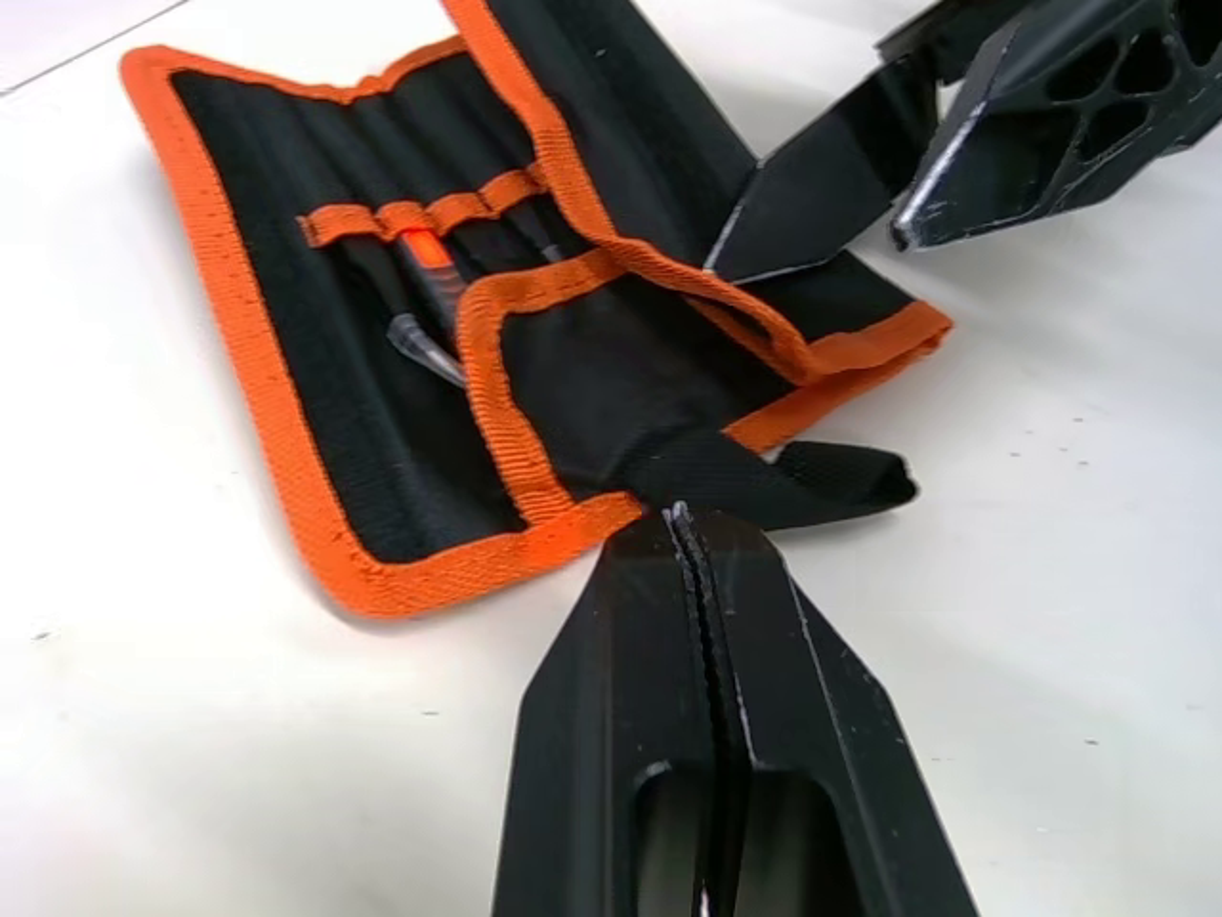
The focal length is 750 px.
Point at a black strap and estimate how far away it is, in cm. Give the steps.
Position in the image: (764, 478)
Opposite edges: (625, 468), (914, 499)
Apparent size = √((914 - 625)² + (499 - 468)²) = 291 px
True size ≈ 5.8 cm
Depth = focal length × true size / apparent size = 750 × 5.8 / 291 = 14.9 cm
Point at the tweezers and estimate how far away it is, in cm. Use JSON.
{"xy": [422, 350], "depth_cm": 16.4}
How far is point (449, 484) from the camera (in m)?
0.149
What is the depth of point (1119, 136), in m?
0.119
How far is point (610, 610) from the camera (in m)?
0.070
